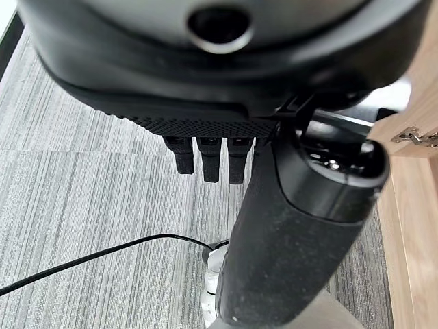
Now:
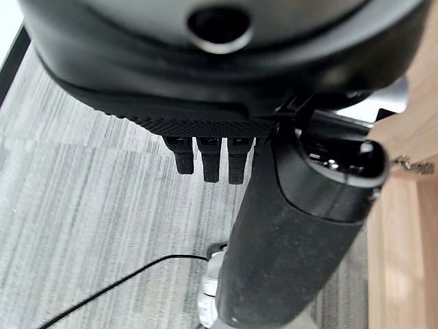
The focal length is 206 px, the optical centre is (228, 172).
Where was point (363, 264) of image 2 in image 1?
[379, 255]
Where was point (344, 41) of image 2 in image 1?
on the gripper
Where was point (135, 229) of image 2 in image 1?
[124, 235]
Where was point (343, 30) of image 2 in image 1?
on the gripper
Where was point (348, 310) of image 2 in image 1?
[366, 309]
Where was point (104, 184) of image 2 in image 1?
[88, 189]
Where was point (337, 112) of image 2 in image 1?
moved
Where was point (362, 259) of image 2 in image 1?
[377, 249]
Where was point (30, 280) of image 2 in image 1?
[16, 297]
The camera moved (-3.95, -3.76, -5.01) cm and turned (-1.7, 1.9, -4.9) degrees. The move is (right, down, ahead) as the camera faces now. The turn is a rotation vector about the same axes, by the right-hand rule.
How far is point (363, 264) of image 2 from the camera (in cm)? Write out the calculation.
Same point in image 1: (379, 255)
Lens distortion: small
Corrected for the turn = (379, 255) rotated by (1.7, -1.9, 4.9) degrees = (360, 258)
Parallax in y = 258 − 264 = -6 px, too small to triangulate
Depth by eye ≈ 58.2 cm
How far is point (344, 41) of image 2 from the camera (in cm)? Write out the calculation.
Same point in image 1: it moves with the camera, so can't triangulate
Depth by eye ≈ 4.2 cm
